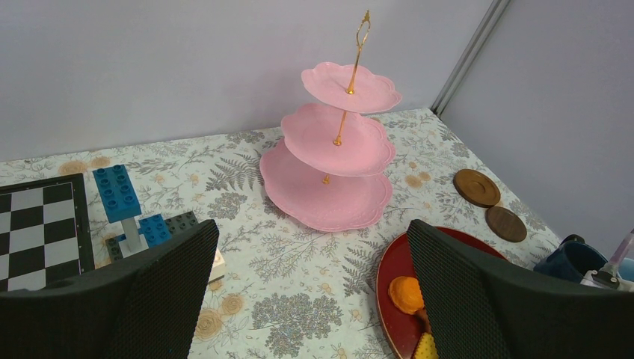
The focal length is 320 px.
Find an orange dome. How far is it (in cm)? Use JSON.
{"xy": [404, 292], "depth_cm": 49.4}
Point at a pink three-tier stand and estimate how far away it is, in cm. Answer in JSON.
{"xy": [327, 182], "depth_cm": 64.0}
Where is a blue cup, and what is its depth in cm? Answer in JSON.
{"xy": [575, 258], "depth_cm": 58.0}
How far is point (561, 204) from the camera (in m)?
0.743
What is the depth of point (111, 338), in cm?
7.0
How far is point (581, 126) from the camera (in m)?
0.679
